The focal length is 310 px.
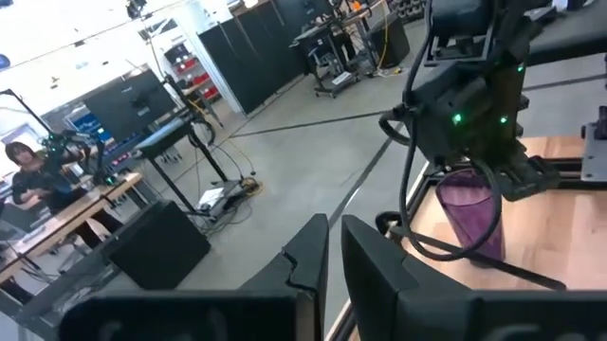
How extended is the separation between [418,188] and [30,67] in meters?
5.205

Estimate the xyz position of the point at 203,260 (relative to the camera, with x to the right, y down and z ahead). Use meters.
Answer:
(-0.917, 0.780, 2.735)

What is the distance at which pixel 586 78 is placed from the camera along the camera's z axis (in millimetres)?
2426

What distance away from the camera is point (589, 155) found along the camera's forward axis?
0.570 meters

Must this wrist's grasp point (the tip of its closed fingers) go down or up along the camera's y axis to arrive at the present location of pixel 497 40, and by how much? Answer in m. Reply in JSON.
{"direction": "up", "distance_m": 0.139}

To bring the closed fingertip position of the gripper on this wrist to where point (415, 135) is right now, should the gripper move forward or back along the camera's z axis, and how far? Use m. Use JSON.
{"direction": "forward", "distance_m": 0.211}

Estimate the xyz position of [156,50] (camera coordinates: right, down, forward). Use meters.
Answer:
(-2.490, -2.060, 5.089)

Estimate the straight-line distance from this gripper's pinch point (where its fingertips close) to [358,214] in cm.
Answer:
228.6

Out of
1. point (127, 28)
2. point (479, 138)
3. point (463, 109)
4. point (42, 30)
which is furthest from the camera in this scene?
point (127, 28)

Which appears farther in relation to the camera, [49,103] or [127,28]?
[127,28]

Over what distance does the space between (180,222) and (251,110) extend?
11.490 ft

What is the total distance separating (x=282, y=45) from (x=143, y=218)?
4.439 metres

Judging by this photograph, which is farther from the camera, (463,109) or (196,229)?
(196,229)

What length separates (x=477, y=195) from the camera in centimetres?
52.7

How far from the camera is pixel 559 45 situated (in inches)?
32.76

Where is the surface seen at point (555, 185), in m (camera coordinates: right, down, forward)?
(0.264, 0.012, 0.321)

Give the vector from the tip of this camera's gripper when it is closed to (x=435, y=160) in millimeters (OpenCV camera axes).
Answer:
(136, -34, 235)

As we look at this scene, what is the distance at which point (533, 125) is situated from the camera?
2.219 m

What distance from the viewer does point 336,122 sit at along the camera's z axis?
420.1 cm

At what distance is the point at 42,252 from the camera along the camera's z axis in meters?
2.343

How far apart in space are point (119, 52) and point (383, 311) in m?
5.792

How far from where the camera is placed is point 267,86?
5.820 meters

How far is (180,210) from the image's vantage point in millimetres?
2650

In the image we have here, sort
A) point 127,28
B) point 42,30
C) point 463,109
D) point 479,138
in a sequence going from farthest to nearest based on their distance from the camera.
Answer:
point 127,28, point 42,30, point 479,138, point 463,109

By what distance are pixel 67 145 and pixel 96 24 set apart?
2.565 meters

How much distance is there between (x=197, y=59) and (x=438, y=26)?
5.874 m
